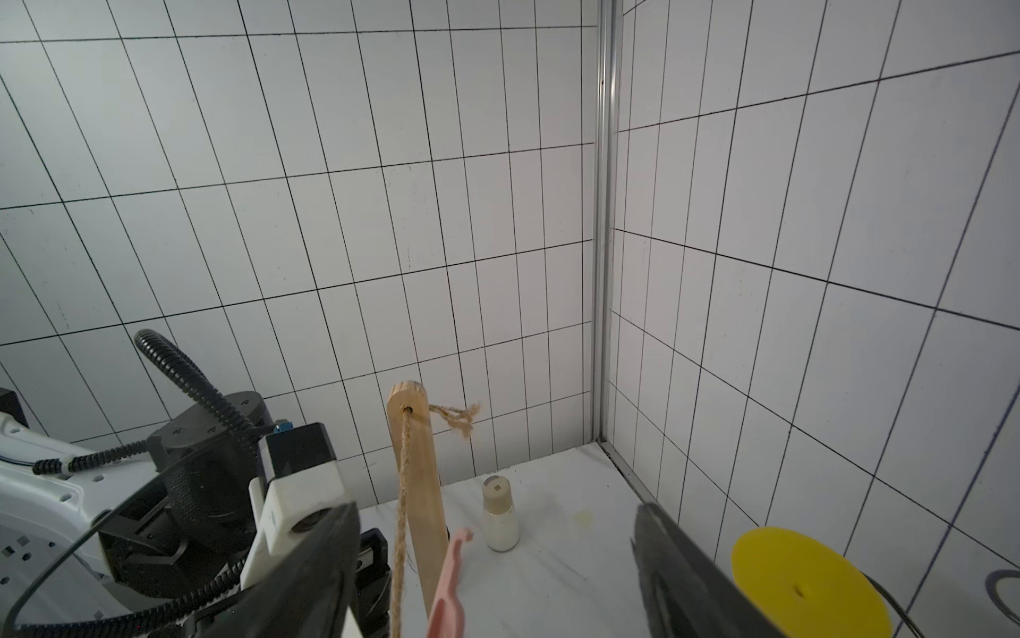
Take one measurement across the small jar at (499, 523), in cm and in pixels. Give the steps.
Physical span ≈ 12.7 cm
Edge pixels: (493, 476), (504, 551)
Span in pixels = √((504 − 493)² + (551 − 476)²) = 76 px
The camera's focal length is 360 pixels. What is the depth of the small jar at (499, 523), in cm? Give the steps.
Distance from the camera = focal length × physical span ÷ span in pixels = 360 × 12.7 ÷ 76 = 60.2 cm
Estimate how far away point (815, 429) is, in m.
0.385
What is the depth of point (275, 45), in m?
0.492
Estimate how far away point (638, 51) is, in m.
0.555
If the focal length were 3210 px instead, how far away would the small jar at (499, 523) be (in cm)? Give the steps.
Distance from the camera = focal length × physical span ÷ span in pixels = 3210 × 12.7 ÷ 76 = 536.4 cm
